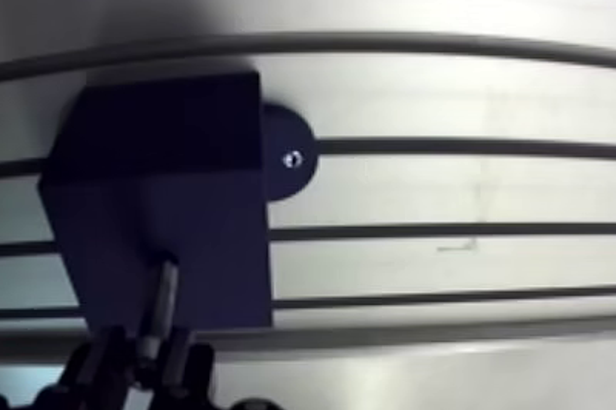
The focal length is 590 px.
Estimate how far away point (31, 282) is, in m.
0.31
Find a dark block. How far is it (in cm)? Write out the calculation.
Position in the image: (153, 190)
Endpoints: (46, 210), (266, 199)
Size in the image = √((266 − 46)² + (210 − 199)²) = 220 px
Actual size ≈ 7.3 cm
Distance from the camera = focal length × actual size ÷ size in the image = 590 × 7.3 ÷ 220 = 19.6 cm
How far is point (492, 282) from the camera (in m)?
0.31
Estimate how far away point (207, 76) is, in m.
0.23
